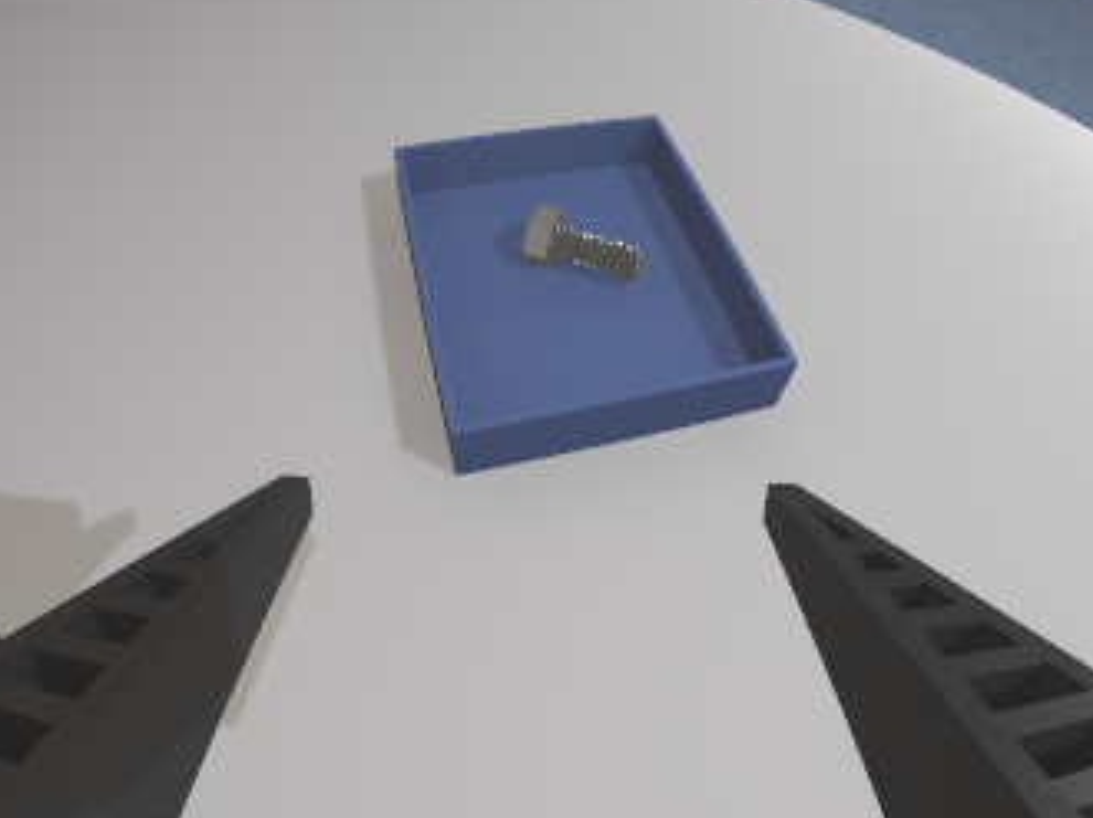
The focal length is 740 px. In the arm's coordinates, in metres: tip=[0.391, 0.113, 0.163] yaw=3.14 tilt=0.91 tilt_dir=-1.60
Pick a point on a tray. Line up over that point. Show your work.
Tray: at (571, 306)
Where the gripper would land if lowered vertically: (522, 694)
Offset right in the picture: about 0.019 m
Offset up in the picture: about 0.171 m
Picture right, in the arm's axes = (cos(yaw), sin(yaw)) = (cos(3.14), sin(3.14)) = (-1.000, 0.002)
Picture up, in the arm's axes = (-sin(yaw), cos(yaw)) = (-0.002, -1.000)
Move = offset right * picture right + offset up * picture up = 0.019 * (-1.000, 0.002) + 0.171 * (-0.002, -1.000) = (-0.019, -0.171) m
Goal = tip + move = (0.391, 0.113) + (-0.019, -0.171) = (0.372, -0.058) m
Distance to move = sqrt((-0.019)^2 + (-0.171)^2) = 0.172 m
Lined up to begin with (within 0.02 m)? 0.172 >= 0.02, so no
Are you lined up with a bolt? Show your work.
Bolt: at (577, 246)
Where the gripper would land if lowered vertically: (522, 694)
Offset right in the picture: about 0.021 m
Offset up in the picture: about 0.193 m
Picture right, in the arm's axes = (cos(yaw), sin(yaw)) = (cos(3.14), sin(3.14)) = (-1.000, 0.002)
Picture up, in the arm's axes = (-sin(yaw), cos(yaw)) = (-0.002, -1.000)
Move = offset right * picture right + offset up * picture up = 0.021 * (-1.000, 0.002) + 0.193 * (-0.002, -1.000) = (-0.021, -0.193) m
Goal = tip + move = (0.391, 0.113) + (-0.021, -0.193) = (0.370, -0.080) m
Distance to move = sqrt((-0.021)^2 + (-0.193)^2) = 0.194 m
Lined up (within 0.02 m)? 0.194 >= 0.02, so no
